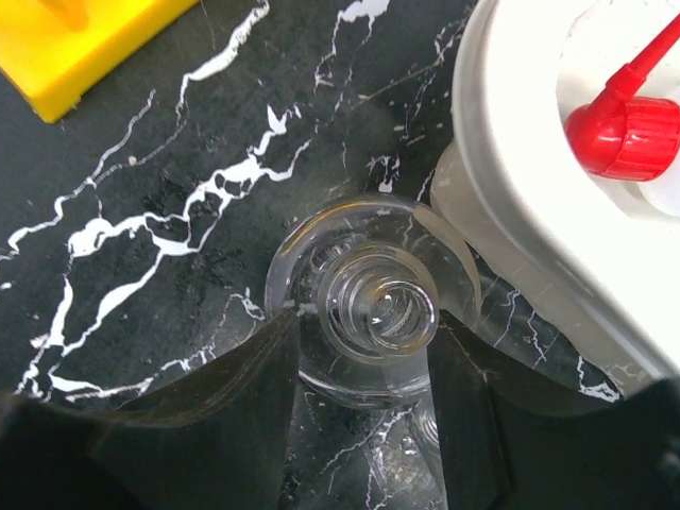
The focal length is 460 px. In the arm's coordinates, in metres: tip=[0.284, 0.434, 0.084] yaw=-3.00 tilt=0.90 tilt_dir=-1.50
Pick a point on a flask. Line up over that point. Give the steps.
Flask: at (375, 308)
Going straight down, the gripper lands at: (343, 311)
Error right in the picture ≈ 0.010 m
Error up in the picture ≈ 0.002 m
Picture right, in the arm's axes = (cos(yaw), sin(yaw)) = (cos(-3.00), sin(-3.00)) = (-0.990, -0.141)
Picture up, in the arm's axes = (-sin(yaw), cos(yaw)) = (0.141, -0.990)
Move = error right * picture right + error up * picture up = 0.010 * (-0.990, -0.141) + 0.002 * (0.141, -0.990) = (-0.010, -0.003) m
Goal = tip + move = (0.284, 0.434) + (-0.010, -0.003) = (0.274, 0.431) m
Length of the move = sqrt((-0.010)^2 + (-0.003)^2) = 0.010 m
Lined up already (within 0.02 m)? 0.010 < 0.02, so yes
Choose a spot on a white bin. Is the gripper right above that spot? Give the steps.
White bin: at (513, 202)
Going straight down, the gripper lands at: (343, 311)
Error right in the picture ≈ 0.022 m
Error up in the picture ≈ 0.024 m
Picture right, in the arm's axes = (cos(yaw), sin(yaw)) = (cos(-3.00), sin(-3.00)) = (-0.990, -0.141)
Picture up, in the arm's axes = (-sin(yaw), cos(yaw)) = (0.141, -0.990)
Move = error right * picture right + error up * picture up = 0.022 * (-0.990, -0.141) + 0.024 * (0.141, -0.990) = (-0.018, -0.027) m
Goal = tip + move = (0.284, 0.434) + (-0.018, -0.027) = (0.266, 0.407) m
Length of the move = sqrt((-0.018)^2 + (-0.027)^2) = 0.032 m
Lined up (within 0.02 m)? 0.032 >= 0.02, so no
